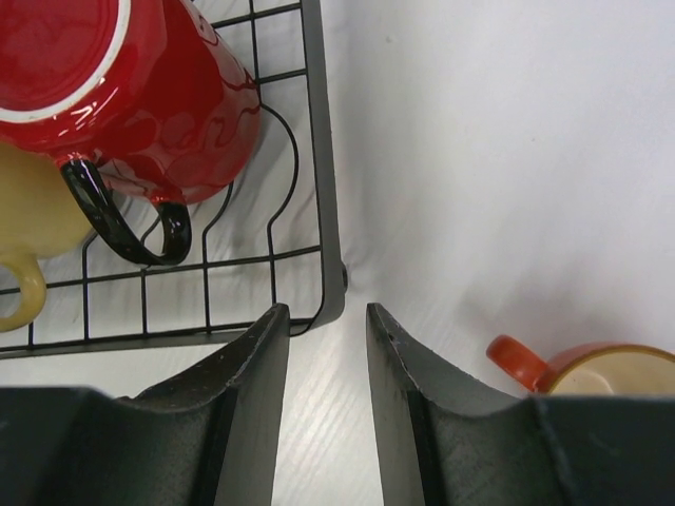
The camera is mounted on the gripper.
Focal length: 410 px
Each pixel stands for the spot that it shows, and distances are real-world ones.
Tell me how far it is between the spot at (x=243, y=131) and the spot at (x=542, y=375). approx. 0.159 meters
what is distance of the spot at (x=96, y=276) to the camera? approx. 0.245 meters
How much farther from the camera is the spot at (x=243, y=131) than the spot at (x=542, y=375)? approx. 0.037 meters
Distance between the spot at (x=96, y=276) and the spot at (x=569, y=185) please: approx. 0.264 meters
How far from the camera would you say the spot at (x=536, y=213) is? approx. 0.200 meters
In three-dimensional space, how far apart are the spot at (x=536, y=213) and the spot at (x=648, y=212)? approx. 0.049 meters
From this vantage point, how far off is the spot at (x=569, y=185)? approx. 0.198 meters
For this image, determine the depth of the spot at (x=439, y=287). approx. 0.207 meters
